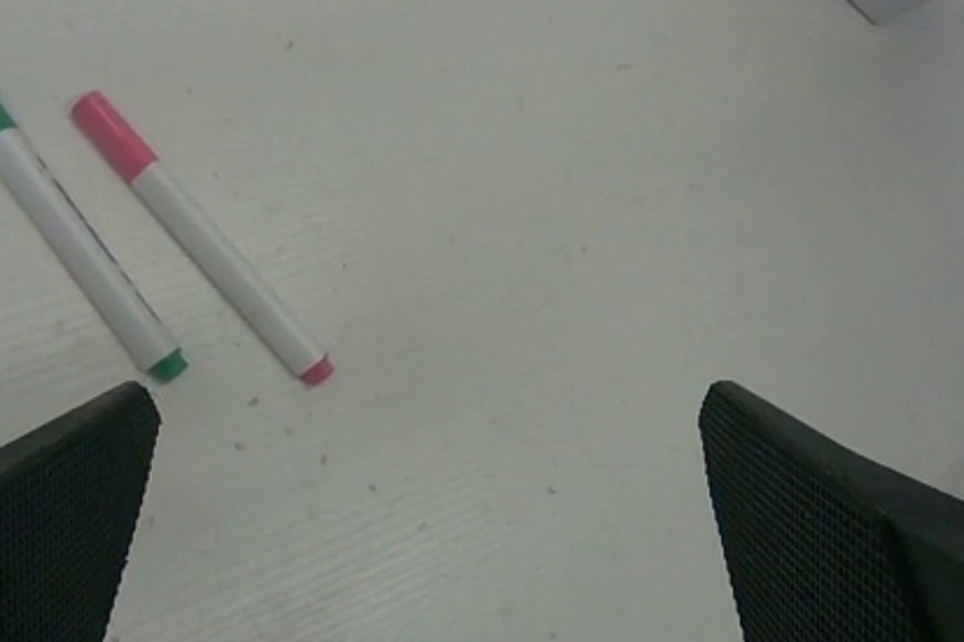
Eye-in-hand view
> Were the pink cap seen at (96, 117) exchanged with an item placed at the very middle of the picture, in which direction, left or right, would the item be carried? Return JSON.
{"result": "left"}
> Coming at the pink cap seen at (96, 117) from the side opposite the gripper: is that from the left or right in the image? Return JSON.
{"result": "left"}
